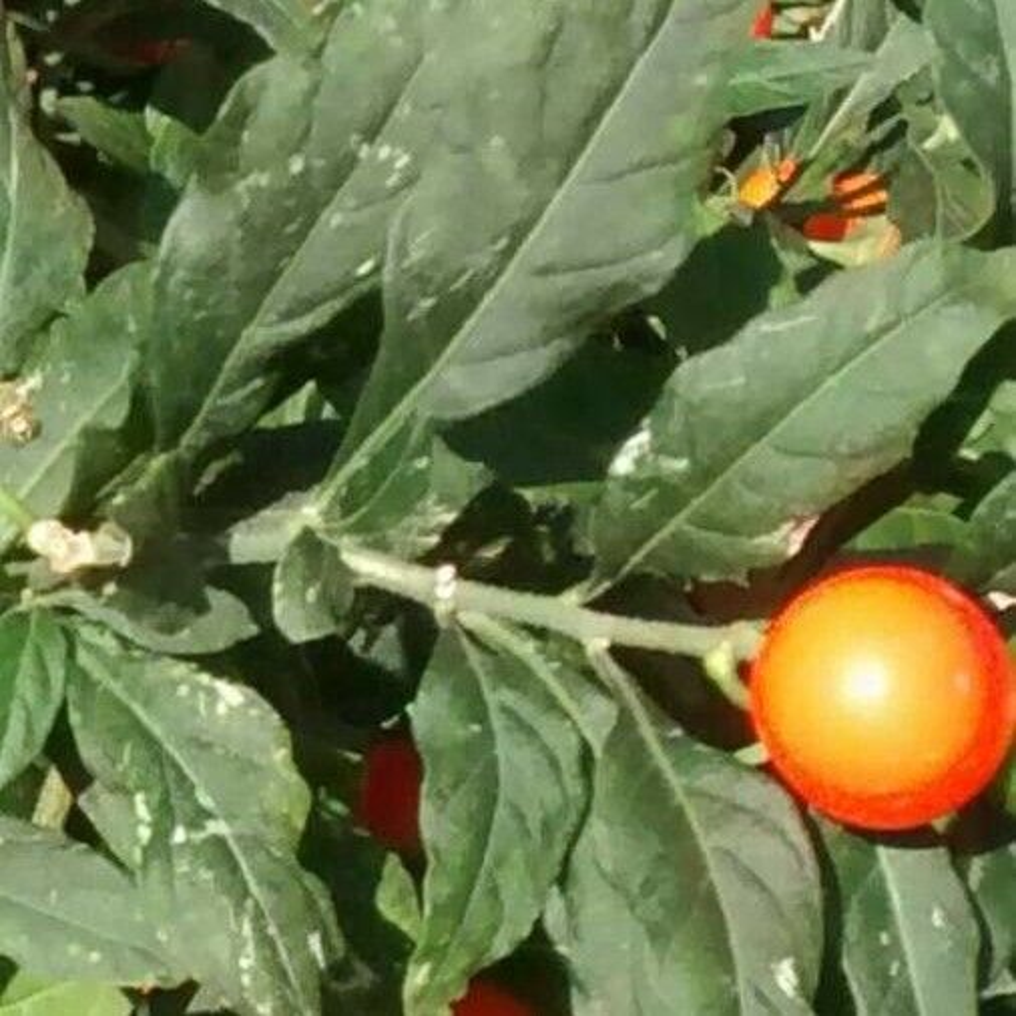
**the depth at the round fruit @ 392,794 (cm)? No need to be exact. Digits only.**
27

**how far the round fruit @ 392,794 from the stem @ 541,609
(Unit: cm) No need to be exact. Digits only.**
3

**Compute the depth of the stem @ 541,609 in camera coordinates. (Unit: cm) No need to be exact. Digits only.**
24

